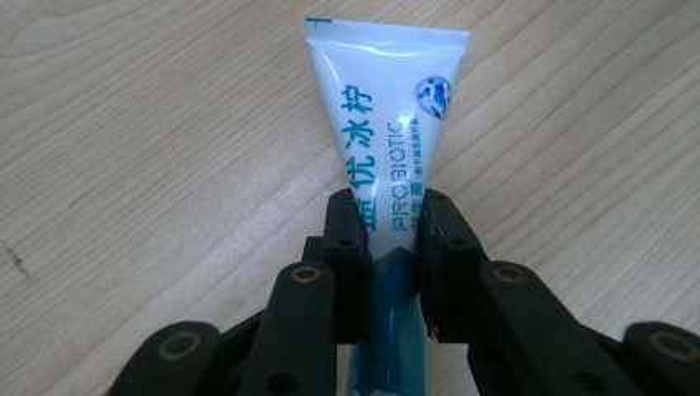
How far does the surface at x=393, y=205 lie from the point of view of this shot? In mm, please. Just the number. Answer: 87
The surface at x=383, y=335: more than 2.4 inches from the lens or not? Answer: yes
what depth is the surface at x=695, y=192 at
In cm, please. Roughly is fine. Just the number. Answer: 12
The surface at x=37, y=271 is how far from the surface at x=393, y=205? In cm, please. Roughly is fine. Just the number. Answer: 13
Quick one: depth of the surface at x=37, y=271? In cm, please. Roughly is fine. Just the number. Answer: 13
